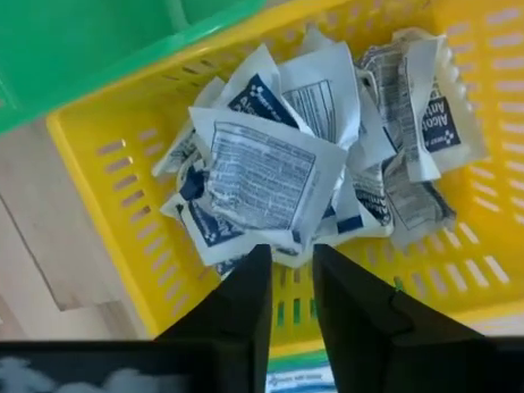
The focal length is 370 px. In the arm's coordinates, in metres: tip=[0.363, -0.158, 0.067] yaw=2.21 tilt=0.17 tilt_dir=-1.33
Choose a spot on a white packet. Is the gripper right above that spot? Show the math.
White packet: at (275, 168)
Where the gripper would land: (303, 242)
Error right in the picture ≈ -0.010 m
Error up in the picture ≈ 0.025 m
Picture right, in the arm's axes = (cos(yaw), sin(yaw)) = (cos(2.21), sin(2.21)) = (-0.597, 0.803)
Picture up, in the arm's axes = (-sin(yaw), cos(yaw)) = (-0.803, -0.597)
Move = error right × picture right + error up × picture up = -0.010 × (-0.597, 0.803) + 0.025 × (-0.803, -0.597) = (-0.014, -0.023) m
Target = tip + move = (0.363, -0.158) + (-0.014, -0.023) = (0.349, -0.181) m
Length of the move = √((-0.014)² + (-0.023)²) = 0.027 m
Lined up (within 0.02 m)? 0.027 ≥ 0.02, so no
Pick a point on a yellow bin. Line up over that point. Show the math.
Yellow bin: at (491, 269)
Where the gripper would land: (303, 242)
Error right in the picture ≈ 0.070 m
Error up in the picture ≈ -0.016 m
Picture right, in the arm's axes = (cos(yaw), sin(yaw)) = (cos(2.21), sin(2.21)) = (-0.597, 0.803)
Picture up, in the arm's axes = (-sin(yaw), cos(yaw)) = (-0.803, -0.597)
Move = error right × picture right + error up × picture up = 0.070 × (-0.597, 0.803) + (-0.016) × (-0.803, -0.597) = (-0.029, 0.066) m
Target = tip + move = (0.363, -0.158) + (-0.029, 0.066) = (0.334, -0.092) m
Length of the move = √((-0.029)² + 0.066²) = 0.072 m
Lined up already (within 0.02 m)? 0.072 ≥ 0.02, so no
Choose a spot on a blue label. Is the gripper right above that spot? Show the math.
Blue label: at (441, 139)
Where the gripper would land: (303, 242)
Error right in the picture ≈ 0.048 m
Error up in the picture ≈ 0.031 m
Picture right, in the arm's axes = (cos(yaw), sin(yaw)) = (cos(2.21), sin(2.21)) = (-0.597, 0.803)
Picture up, in the arm's axes = (-sin(yaw), cos(yaw)) = (-0.803, -0.597)
Move = error right × picture right + error up × picture up = 0.048 × (-0.597, 0.803) + 0.031 × (-0.803, -0.597) = (-0.054, 0.020) m
Target = tip + move = (0.363, -0.158) + (-0.054, 0.020) = (0.309, -0.138) m
Length of the move = √((-0.054)² + 0.020²) = 0.058 m
Lined up (within 0.02 m)? 0.058 ≥ 0.02, so no
